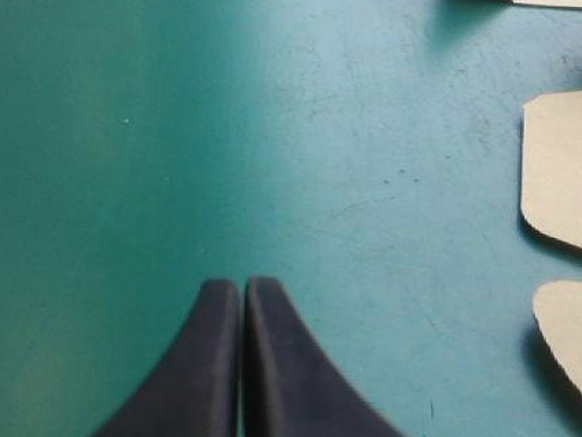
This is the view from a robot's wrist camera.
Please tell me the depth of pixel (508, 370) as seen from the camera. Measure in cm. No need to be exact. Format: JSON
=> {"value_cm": 29}
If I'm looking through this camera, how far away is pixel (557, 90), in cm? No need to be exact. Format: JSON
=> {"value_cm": 42}
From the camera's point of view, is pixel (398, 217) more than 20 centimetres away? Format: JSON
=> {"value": true}
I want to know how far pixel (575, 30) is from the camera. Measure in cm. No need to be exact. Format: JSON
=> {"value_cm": 47}
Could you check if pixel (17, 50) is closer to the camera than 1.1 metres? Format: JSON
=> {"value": true}
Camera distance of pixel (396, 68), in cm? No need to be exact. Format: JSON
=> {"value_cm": 45}
